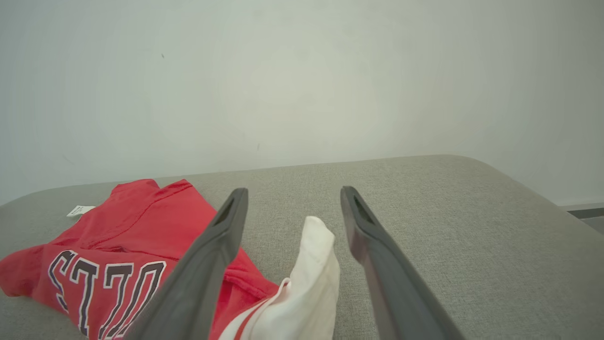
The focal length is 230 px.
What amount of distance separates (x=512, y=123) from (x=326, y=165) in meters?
0.505

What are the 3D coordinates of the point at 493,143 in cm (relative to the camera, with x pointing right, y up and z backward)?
(49.4, 11.6, -58.2)

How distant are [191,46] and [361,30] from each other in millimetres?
382

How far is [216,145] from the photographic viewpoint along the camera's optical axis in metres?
0.613

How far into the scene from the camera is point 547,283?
19.1cm

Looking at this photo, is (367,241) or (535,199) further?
(535,199)

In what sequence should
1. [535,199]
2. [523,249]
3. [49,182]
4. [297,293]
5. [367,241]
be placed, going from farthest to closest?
1. [49,182]
2. [535,199]
3. [523,249]
4. [297,293]
5. [367,241]

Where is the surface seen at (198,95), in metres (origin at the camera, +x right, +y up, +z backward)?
(-0.259, 0.228, -0.559)

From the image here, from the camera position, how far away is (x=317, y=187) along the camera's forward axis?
1.202 feet

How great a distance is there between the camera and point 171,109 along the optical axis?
0.575 metres

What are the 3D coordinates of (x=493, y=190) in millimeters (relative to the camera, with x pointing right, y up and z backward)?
(277, -3, -327)

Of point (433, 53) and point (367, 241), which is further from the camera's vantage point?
point (433, 53)

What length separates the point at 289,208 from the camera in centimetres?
32.0

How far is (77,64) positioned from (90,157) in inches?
9.66

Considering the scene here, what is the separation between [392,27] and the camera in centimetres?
48.6

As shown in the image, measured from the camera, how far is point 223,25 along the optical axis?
49.4 cm

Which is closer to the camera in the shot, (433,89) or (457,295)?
(457,295)

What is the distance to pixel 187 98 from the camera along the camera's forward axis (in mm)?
563

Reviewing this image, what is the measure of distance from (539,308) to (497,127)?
0.552m

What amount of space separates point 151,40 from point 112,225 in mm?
453

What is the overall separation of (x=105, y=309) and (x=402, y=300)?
242mm

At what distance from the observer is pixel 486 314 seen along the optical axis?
0.574 feet

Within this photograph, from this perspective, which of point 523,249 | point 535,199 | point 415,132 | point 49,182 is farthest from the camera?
point 49,182
